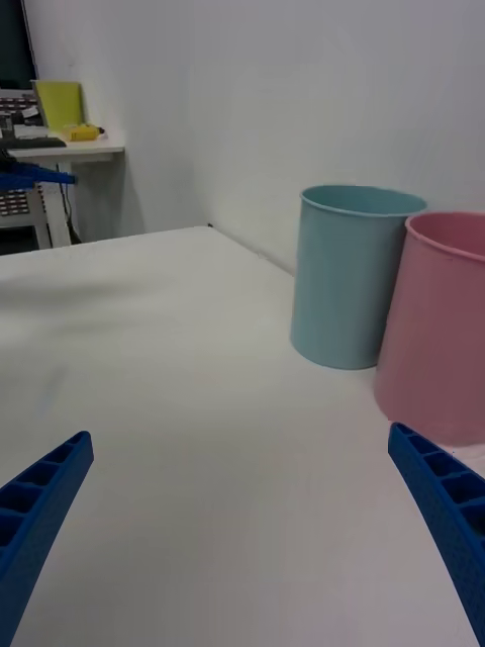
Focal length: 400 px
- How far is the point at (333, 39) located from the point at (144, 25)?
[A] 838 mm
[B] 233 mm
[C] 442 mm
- [A] 838 mm
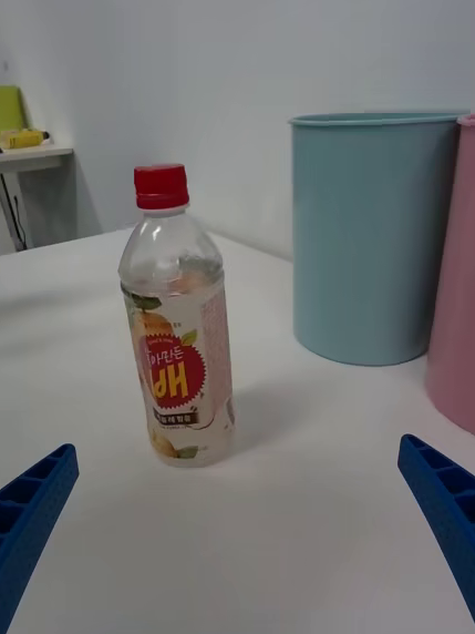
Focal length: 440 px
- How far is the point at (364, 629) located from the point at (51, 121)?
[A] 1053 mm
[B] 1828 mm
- [B] 1828 mm
